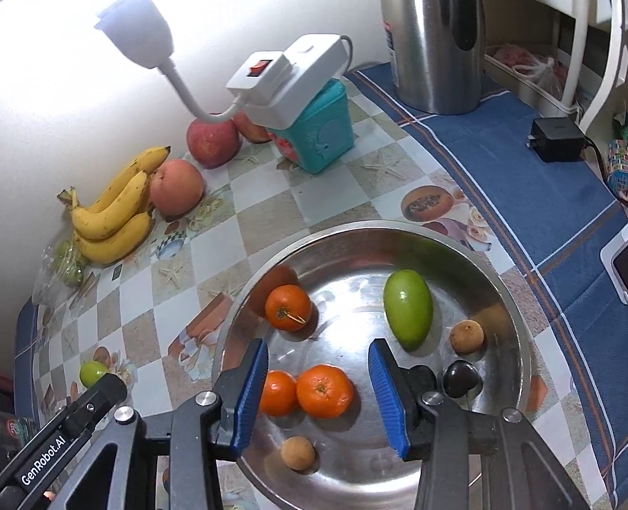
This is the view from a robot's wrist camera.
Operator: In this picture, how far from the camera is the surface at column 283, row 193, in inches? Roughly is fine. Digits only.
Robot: 12
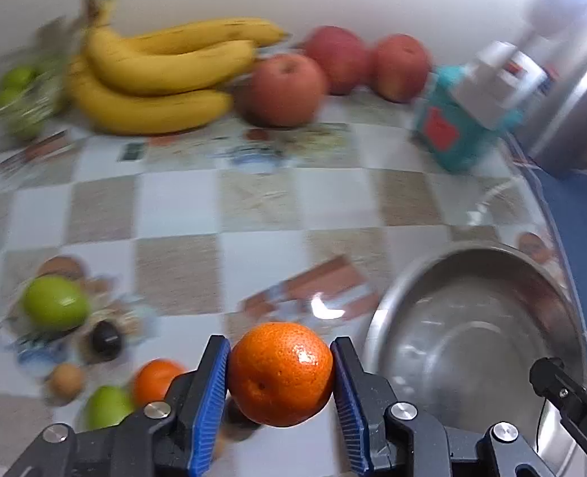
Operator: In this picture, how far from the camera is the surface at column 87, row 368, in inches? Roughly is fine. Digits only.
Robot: 8
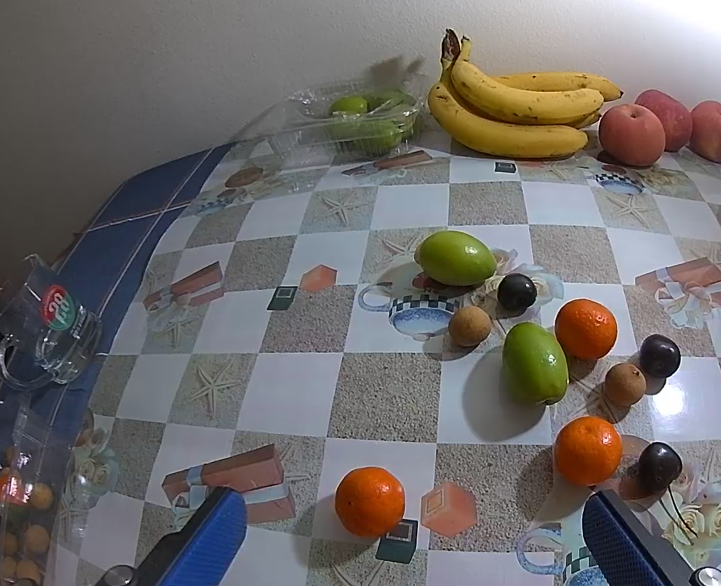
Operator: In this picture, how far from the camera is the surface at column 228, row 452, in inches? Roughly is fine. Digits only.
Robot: 10
